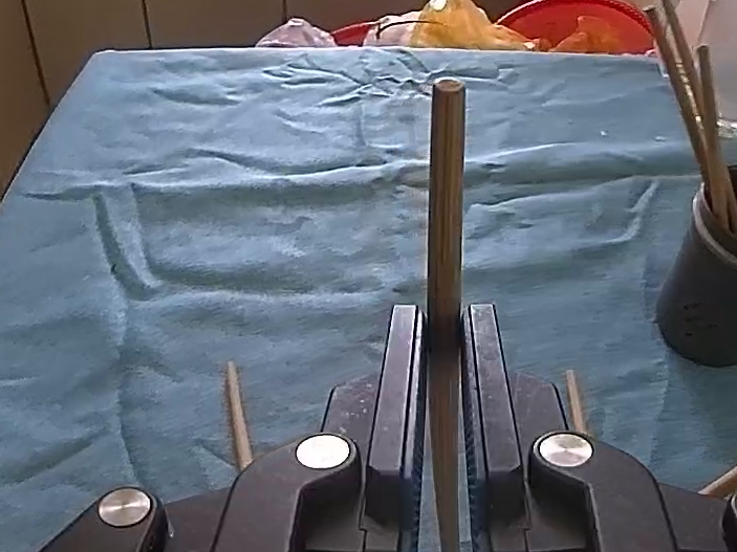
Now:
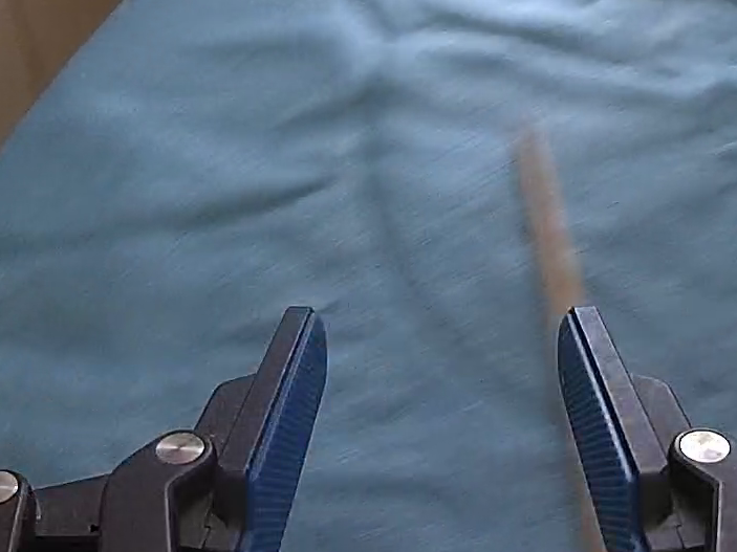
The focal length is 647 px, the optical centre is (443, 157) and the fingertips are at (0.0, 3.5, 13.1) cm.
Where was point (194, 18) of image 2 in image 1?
[4, 305]
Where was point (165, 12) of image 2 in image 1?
out of view
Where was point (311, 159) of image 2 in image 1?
[88, 419]
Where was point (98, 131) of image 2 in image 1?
out of view
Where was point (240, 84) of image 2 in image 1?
[39, 365]
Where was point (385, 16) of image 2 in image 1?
[130, 285]
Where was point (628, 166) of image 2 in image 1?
[315, 380]
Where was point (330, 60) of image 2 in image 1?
[96, 331]
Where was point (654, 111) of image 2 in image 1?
[341, 326]
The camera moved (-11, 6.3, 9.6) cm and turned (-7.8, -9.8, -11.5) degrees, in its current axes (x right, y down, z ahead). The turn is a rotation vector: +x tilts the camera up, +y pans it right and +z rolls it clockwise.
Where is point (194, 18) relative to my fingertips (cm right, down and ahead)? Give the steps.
In image 1: (4, 305)
Lens distortion: too large to triangulate
Depth: about 29.1 cm
Right of the camera: about -12.1 cm
Down from the camera: about -6.8 cm
Offset = (right, down, depth) - fingertips = (-12.1, -6.8, 29.1) - (0.0, 3.5, 13.1) = (-12.1, -10.3, 16.0) cm
Between the fingers? no
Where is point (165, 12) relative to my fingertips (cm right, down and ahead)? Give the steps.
In image 1: out of view, so can't triangulate
Depth: about 29.1 cm
Right of the camera: about -13.7 cm
Down from the camera: about -7.2 cm
Offset = (right, down, depth) - fingertips = (-13.7, -7.2, 29.1) - (0.0, 3.5, 13.1) = (-13.7, -10.7, 16.0) cm
Between the fingers? no
